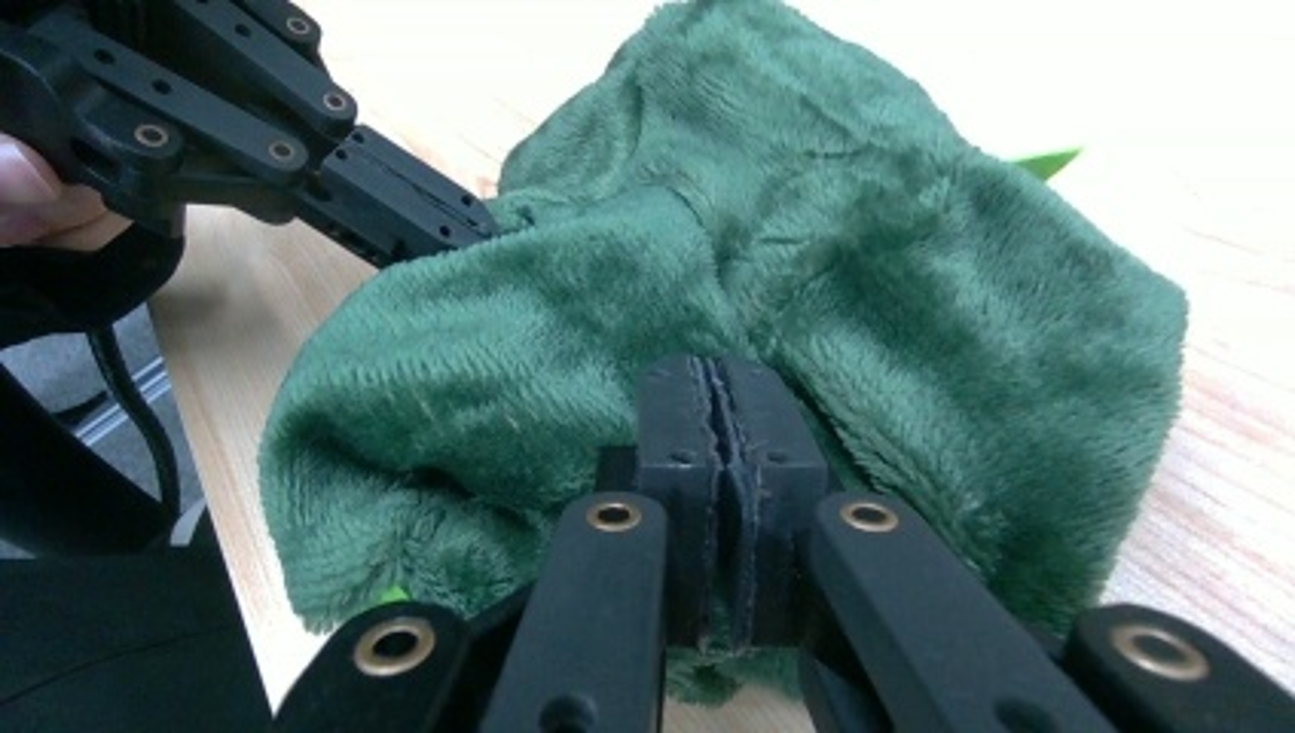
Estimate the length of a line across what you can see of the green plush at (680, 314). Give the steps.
Real span ≈ 13.7 cm
Opposite edges: (337, 314), (1183, 314)
Span in the image = 1183 - 337 = 846 px
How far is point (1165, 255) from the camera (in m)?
0.16
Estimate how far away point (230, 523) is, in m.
0.19
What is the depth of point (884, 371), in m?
0.11
